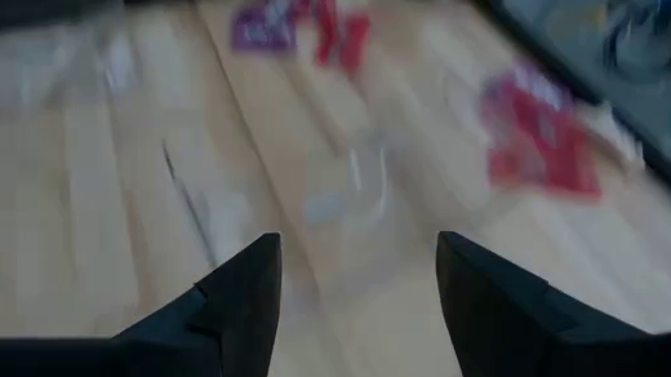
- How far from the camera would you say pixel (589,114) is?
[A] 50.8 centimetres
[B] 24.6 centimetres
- A
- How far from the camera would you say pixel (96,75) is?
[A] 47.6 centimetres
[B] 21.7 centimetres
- A
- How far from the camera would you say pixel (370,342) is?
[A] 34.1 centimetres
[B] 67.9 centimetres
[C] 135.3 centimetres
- A
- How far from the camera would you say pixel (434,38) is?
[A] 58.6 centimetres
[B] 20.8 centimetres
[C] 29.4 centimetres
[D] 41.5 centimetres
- A
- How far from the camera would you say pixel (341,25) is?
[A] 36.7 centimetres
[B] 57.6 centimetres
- B
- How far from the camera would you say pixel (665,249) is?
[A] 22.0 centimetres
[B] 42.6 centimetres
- B
